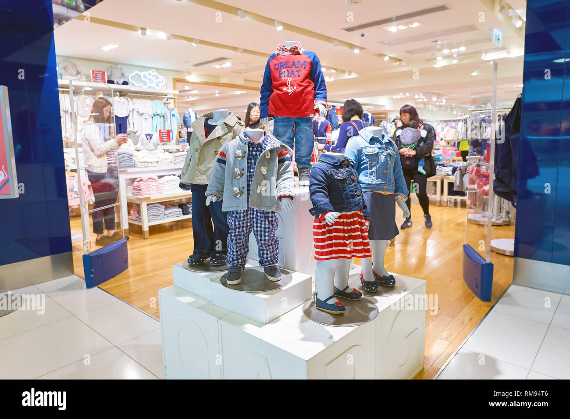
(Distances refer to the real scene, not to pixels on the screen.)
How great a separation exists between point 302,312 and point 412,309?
0.69 meters

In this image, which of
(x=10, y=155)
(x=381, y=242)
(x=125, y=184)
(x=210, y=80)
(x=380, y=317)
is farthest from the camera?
(x=210, y=80)

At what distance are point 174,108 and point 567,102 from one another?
6.75 meters

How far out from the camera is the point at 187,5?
17.7 feet

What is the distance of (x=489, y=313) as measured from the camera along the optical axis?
10.3 feet

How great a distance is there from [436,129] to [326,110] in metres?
12.8

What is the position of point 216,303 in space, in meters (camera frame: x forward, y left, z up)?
(2.22, 0.39, -0.53)

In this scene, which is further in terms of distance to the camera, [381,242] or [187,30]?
[187,30]

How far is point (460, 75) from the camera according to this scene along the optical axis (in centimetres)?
1020

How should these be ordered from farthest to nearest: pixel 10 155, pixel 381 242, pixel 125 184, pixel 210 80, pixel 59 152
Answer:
1. pixel 210 80
2. pixel 125 184
3. pixel 59 152
4. pixel 10 155
5. pixel 381 242

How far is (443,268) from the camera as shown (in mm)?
4250

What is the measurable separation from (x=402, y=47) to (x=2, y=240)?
7.86 metres

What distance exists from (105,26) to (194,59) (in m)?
2.79

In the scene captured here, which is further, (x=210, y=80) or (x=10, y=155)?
(x=210, y=80)

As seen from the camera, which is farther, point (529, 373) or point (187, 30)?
point (187, 30)

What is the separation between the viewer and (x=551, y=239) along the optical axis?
141 inches

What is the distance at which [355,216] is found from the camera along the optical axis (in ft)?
6.93

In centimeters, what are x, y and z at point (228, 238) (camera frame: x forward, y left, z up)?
(235, 34, -18)

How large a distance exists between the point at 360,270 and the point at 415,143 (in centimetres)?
322

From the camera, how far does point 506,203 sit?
628 centimetres

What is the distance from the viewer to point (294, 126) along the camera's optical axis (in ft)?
9.96

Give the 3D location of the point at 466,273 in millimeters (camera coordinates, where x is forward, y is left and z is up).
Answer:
(3811, -1762, -627)

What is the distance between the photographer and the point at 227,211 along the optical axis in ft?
7.77
